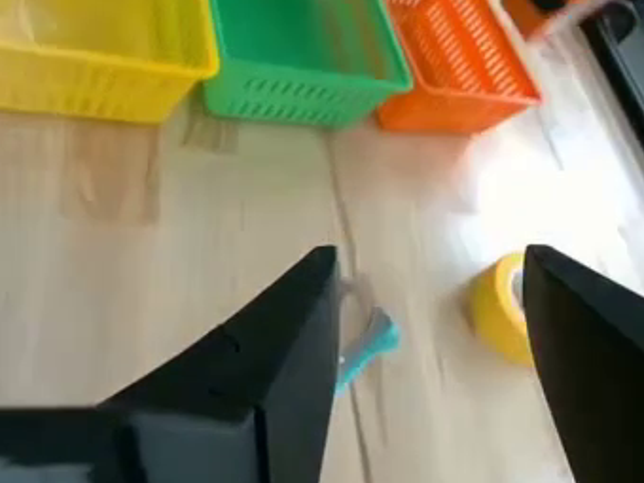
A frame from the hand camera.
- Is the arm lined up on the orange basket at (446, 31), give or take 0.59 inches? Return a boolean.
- False
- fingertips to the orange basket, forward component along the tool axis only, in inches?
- Roughly 15.6 inches.
